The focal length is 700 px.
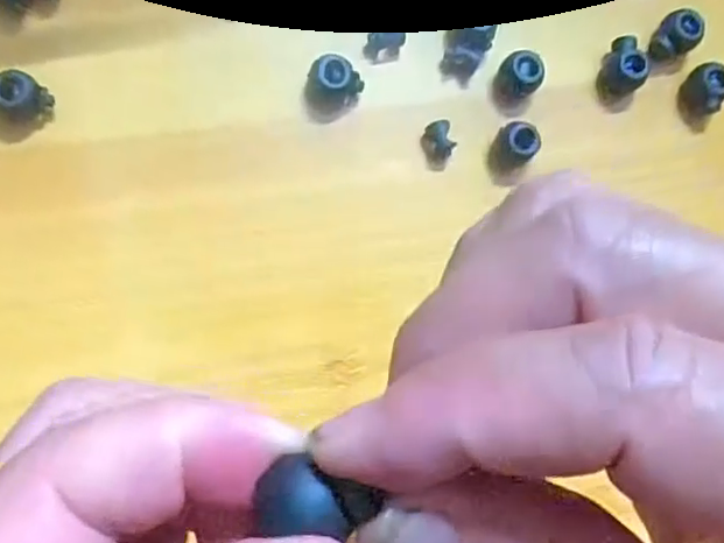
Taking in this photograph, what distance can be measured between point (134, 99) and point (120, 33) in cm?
2.5

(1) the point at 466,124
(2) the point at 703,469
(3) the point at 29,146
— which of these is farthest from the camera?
(1) the point at 466,124

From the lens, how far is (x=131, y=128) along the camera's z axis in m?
0.239

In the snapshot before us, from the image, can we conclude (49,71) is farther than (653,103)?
No

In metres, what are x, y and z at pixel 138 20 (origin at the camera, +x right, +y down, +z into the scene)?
(-0.079, -0.089, 0.243)

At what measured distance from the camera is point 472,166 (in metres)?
0.260

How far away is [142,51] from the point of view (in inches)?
9.52

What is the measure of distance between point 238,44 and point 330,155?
51mm

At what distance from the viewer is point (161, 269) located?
23.7 cm

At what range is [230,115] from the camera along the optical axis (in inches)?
9.63

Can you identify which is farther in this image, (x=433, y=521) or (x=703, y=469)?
(x=433, y=521)

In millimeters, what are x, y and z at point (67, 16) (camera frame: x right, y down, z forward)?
(-103, -89, 238)

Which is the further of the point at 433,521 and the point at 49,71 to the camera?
the point at 49,71

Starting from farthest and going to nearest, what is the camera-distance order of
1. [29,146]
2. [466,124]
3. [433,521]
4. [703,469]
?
1. [466,124]
2. [29,146]
3. [433,521]
4. [703,469]

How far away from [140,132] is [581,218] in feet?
0.592

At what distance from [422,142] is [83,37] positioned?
12.5 centimetres

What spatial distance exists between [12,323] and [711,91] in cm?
26.3

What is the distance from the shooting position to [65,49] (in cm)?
23.7

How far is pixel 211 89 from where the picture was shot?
9.61 inches

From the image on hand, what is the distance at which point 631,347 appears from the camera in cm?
8.5

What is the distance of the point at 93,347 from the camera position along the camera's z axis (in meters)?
0.232

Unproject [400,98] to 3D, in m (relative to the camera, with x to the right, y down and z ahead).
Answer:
(0.014, -0.063, 0.257)
